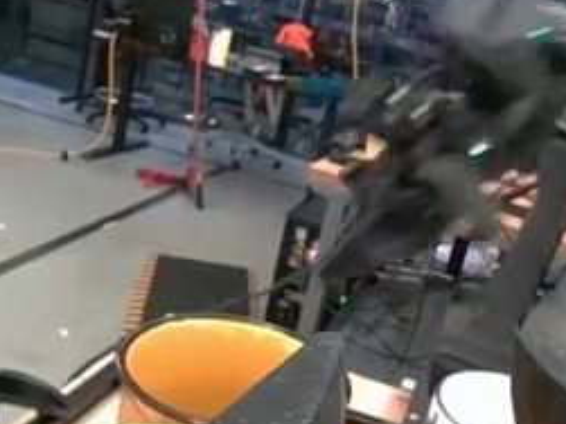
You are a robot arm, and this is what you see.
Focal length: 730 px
Are the camera and the surface at (41, 14) more than 8.6m apart? Write 1 for yes and 0 for no. 0
What's the distance to the surface at (95, 330) from the camera position? Tell me briefly. It's about 2.70m away.
Is the surface at (80, 314) nearer to the camera than the surface at (294, 391), or the other way round? Tell me briefly. The surface at (294, 391) is closest.
